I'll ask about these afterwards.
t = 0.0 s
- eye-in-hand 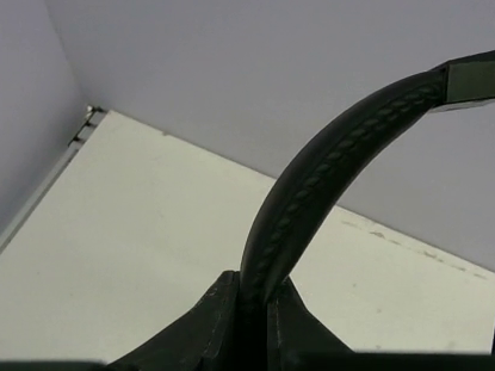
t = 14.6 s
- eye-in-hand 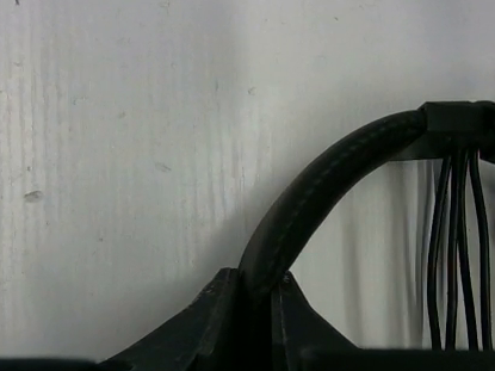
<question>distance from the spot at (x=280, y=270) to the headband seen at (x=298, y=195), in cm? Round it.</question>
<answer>2</answer>
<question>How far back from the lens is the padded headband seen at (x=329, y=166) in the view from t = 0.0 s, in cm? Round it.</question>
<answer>11</answer>
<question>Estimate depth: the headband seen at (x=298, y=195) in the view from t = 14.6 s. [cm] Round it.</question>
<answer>13</answer>
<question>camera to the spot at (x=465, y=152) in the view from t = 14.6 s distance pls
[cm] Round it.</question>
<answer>15</answer>
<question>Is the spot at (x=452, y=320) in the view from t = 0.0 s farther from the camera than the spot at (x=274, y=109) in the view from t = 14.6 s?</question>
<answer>Yes</answer>
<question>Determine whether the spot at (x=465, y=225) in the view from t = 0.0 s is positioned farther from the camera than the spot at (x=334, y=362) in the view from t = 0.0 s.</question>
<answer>Yes</answer>
